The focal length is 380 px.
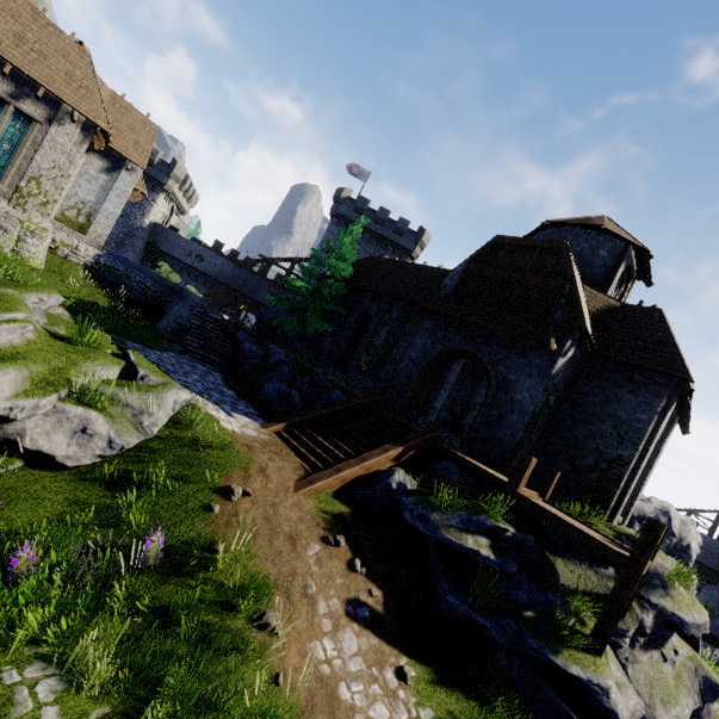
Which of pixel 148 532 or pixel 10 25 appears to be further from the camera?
pixel 10 25

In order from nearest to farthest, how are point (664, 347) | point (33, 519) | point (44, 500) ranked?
point (33, 519)
point (44, 500)
point (664, 347)

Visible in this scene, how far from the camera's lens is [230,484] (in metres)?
8.17

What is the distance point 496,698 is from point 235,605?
227 inches

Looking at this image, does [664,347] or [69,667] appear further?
[664,347]

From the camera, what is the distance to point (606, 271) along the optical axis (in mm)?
17690

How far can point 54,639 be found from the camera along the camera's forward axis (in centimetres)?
474

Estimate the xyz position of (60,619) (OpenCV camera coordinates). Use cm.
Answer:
(-409, 355, 511)

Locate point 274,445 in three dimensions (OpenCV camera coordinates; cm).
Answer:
(-243, 246, 1087)

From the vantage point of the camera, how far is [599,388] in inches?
600

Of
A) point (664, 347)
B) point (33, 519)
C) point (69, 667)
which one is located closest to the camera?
point (69, 667)

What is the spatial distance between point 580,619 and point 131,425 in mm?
11351

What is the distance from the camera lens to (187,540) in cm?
694

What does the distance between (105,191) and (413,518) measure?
1010 inches

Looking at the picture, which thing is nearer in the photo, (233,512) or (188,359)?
(233,512)

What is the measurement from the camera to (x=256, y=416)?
12.7m

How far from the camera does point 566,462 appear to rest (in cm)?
1502

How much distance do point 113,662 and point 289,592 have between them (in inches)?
114

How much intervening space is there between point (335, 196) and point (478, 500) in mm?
39866

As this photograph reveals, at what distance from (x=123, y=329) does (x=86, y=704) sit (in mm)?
13984

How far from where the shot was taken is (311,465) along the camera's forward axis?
10736mm

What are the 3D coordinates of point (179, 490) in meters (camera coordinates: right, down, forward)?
(-3.72, 2.71, 7.79)

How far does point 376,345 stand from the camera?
2272 cm
